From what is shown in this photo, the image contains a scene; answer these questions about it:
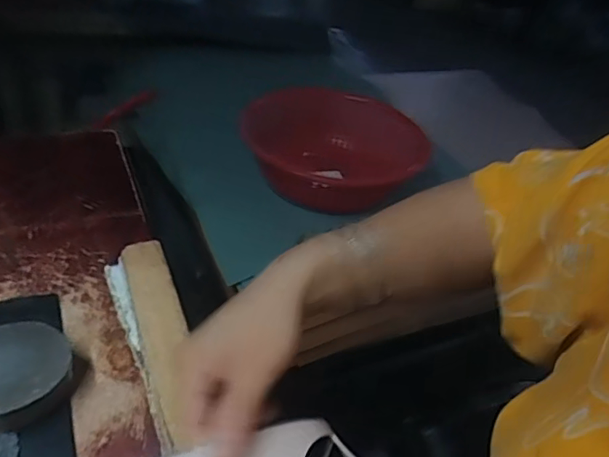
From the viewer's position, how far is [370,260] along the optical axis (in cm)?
34.3

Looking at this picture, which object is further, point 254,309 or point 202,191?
point 202,191

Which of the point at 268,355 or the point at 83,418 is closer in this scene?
the point at 268,355

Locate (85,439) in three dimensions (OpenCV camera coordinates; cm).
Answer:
(-14.6, 14.1, 35.5)

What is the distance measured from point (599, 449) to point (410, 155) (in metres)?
1.019

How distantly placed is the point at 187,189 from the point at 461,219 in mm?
782

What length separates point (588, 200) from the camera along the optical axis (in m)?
0.284

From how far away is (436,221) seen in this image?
36.2cm

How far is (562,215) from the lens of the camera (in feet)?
0.984

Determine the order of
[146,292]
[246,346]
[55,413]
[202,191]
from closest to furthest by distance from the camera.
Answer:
[246,346] → [55,413] → [146,292] → [202,191]

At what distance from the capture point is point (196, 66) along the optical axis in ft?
5.190

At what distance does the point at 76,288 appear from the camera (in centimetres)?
44.8

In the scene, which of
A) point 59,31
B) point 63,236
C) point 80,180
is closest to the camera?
point 63,236

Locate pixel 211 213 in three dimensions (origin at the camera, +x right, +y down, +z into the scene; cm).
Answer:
(-18.4, -2.9, 106.1)

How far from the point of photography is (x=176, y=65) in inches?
62.11

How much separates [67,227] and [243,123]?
1.948 ft

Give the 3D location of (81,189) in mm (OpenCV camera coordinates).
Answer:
(-230, -40, 549)

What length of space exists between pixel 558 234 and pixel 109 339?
12.90 inches

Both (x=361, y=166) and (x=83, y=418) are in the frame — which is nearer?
(x=83, y=418)

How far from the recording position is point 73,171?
56.4 cm

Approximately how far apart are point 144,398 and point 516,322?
0.264m

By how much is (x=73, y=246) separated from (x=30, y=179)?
0.378 feet

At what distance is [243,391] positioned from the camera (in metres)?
0.299
